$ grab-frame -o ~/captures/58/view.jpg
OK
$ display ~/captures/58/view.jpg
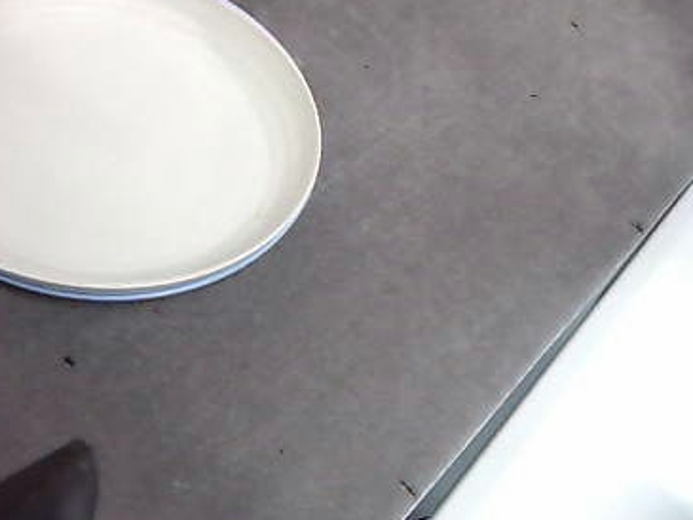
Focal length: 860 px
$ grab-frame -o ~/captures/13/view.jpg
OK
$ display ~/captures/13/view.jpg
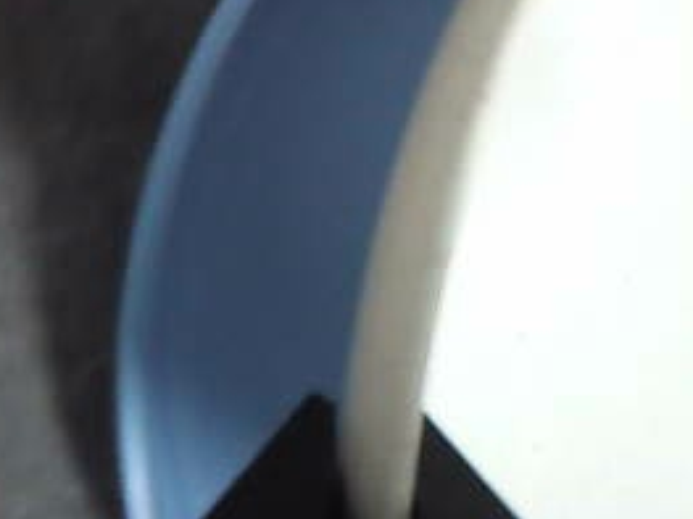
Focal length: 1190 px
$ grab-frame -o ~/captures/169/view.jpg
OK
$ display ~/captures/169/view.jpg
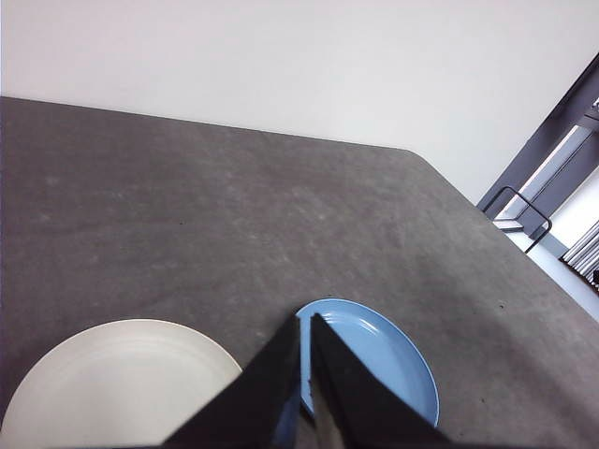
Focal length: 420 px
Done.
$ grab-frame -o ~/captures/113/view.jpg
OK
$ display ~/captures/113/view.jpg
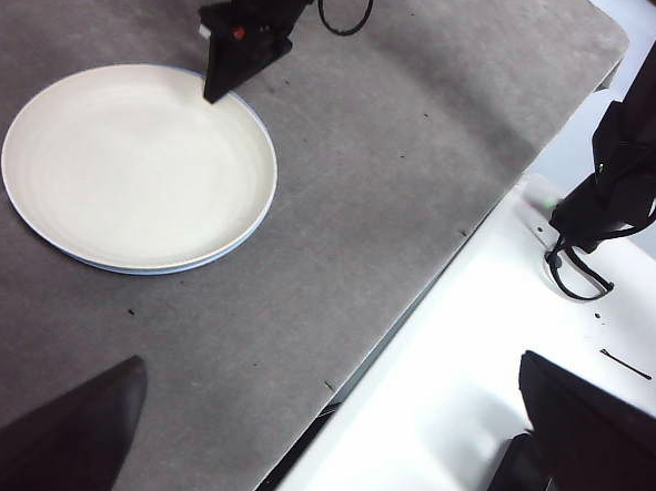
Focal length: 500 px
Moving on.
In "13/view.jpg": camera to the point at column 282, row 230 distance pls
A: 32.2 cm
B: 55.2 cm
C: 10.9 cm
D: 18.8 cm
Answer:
D
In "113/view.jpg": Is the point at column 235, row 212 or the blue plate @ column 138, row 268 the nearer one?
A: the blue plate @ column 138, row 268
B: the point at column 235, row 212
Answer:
A
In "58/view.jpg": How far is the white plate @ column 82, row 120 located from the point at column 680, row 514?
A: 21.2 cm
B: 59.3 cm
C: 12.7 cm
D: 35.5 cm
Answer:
D
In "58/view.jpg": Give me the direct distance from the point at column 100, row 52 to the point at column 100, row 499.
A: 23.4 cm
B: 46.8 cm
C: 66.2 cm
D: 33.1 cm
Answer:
A
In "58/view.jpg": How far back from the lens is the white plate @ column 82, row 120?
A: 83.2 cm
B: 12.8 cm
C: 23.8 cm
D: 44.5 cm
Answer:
D
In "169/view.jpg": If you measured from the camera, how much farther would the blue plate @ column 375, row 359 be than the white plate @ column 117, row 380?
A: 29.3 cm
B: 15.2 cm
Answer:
B
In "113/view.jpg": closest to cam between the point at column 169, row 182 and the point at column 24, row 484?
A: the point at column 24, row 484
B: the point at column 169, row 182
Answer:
A
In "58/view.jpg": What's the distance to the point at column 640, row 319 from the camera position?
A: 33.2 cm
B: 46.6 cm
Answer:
B
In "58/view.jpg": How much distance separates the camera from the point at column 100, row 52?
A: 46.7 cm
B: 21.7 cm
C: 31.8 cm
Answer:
A
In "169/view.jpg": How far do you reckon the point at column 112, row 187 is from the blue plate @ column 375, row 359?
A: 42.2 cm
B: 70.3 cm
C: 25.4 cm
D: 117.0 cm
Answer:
A
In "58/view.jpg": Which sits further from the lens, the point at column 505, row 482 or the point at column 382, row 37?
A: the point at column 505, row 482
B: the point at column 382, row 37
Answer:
B
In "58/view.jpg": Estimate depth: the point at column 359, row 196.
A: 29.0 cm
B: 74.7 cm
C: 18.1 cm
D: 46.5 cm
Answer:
D
